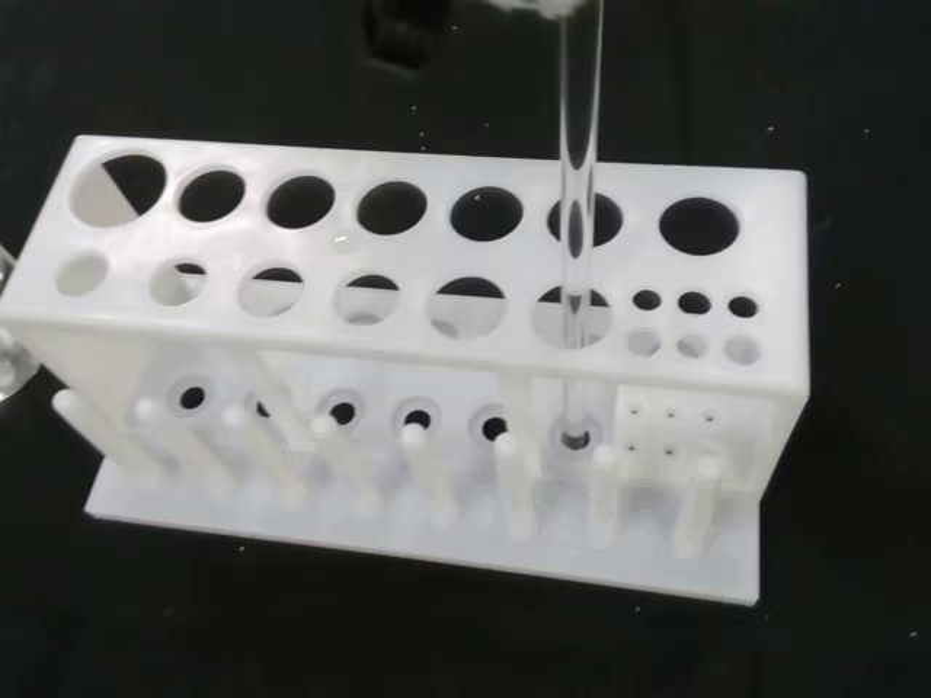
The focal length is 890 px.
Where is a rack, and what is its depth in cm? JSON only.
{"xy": [437, 259], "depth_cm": 25.1}
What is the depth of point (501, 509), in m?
0.300
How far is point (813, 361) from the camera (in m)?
0.319
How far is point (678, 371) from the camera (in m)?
0.225
